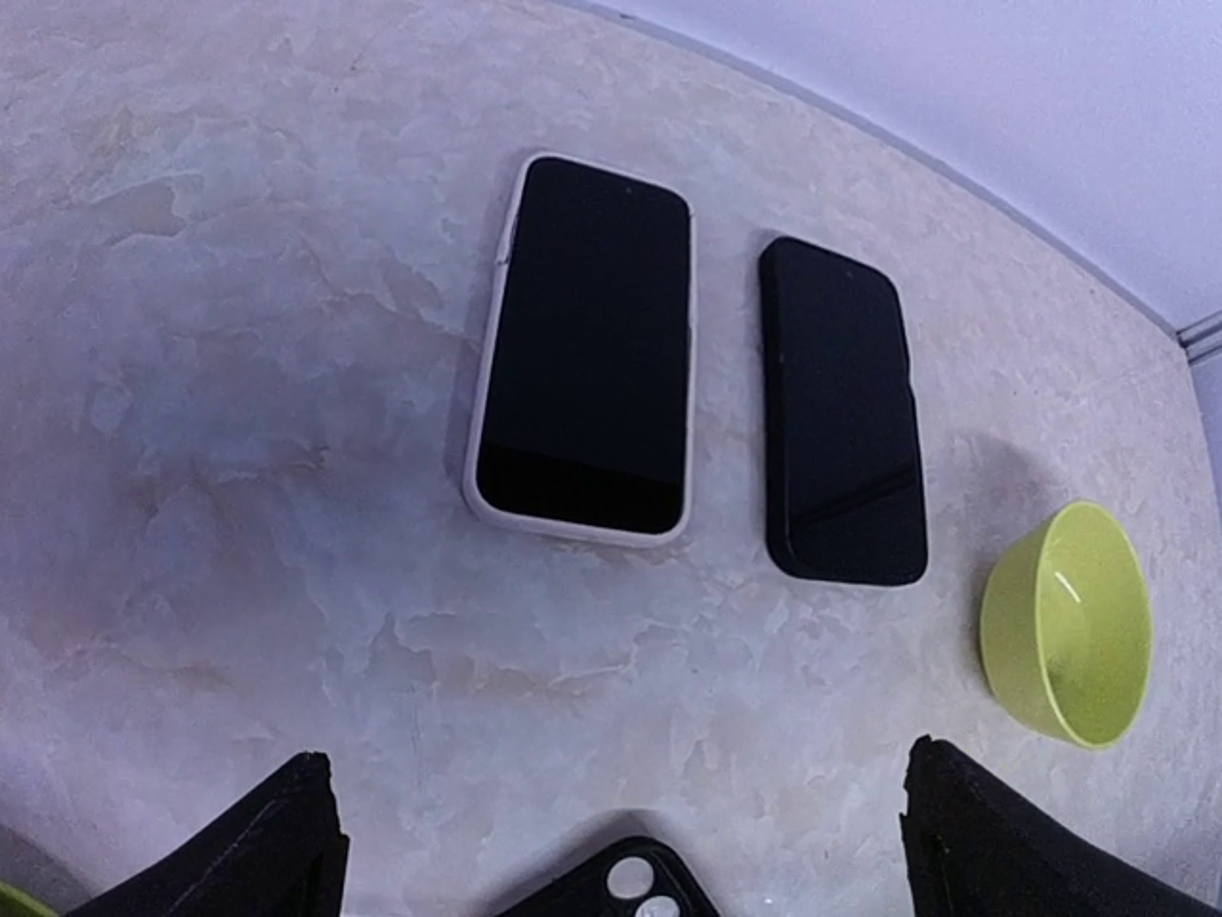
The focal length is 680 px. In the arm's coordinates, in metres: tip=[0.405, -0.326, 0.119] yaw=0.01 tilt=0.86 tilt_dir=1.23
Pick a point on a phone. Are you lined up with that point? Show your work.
Phone: at (579, 447)
Going straight down, the gripper lands at: (485, 740)
Offset right in the picture: about 0.026 m
Offset up in the picture: about 0.093 m
Picture right, in the arm's axes = (cos(yaw), sin(yaw)) = (cos(0.01), sin(0.01)) = (1.000, 0.010)
Picture up, in the arm's axes = (-sin(yaw), cos(yaw)) = (-0.010, 1.000)
Move = offset right * picture right + offset up * picture up = 0.026 * (1.000, 0.010) + 0.093 * (-0.010, 1.000) = (0.025, 0.093) m
Goal = tip + move = (0.405, -0.326) + (0.025, 0.093) = (0.430, -0.233) m
Distance to move = sqrt(0.025^2 + 0.093^2) = 0.096 m
Lined up (within 0.02 m)? 0.096 >= 0.02, so no
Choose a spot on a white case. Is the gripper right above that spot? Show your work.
White case: at (527, 524)
Going straight down, the gripper lands at: (485, 740)
Offset right in the picture: about 0.010 m
Offset up in the picture: about 0.067 m
Picture right, in the arm's axes = (cos(yaw), sin(yaw)) = (cos(0.01), sin(0.01)) = (1.000, 0.010)
Picture up, in the arm's axes = (-sin(yaw), cos(yaw)) = (-0.010, 1.000)
Move = offset right * picture right + offset up * picture up = 0.010 * (1.000, 0.010) + 0.067 * (-0.010, 1.000) = (0.009, 0.067) m
Goal = tip + move = (0.405, -0.326) + (0.009, 0.067) = (0.414, -0.259) m
Distance to move = sqrt(0.009^2 + 0.067^2) = 0.068 m
Lined up (within 0.02 m)? 0.068 >= 0.02, so no
